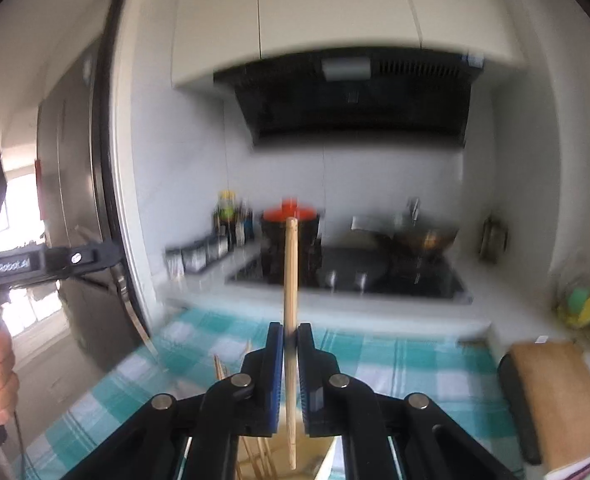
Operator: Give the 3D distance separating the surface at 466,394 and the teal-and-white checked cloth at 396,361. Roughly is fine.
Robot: 18 cm
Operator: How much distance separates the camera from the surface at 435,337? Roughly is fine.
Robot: 53 cm
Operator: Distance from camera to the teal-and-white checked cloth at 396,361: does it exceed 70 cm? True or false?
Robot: False
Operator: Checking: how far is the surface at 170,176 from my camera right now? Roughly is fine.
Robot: 86 cm
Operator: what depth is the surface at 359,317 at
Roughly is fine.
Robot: 59 cm
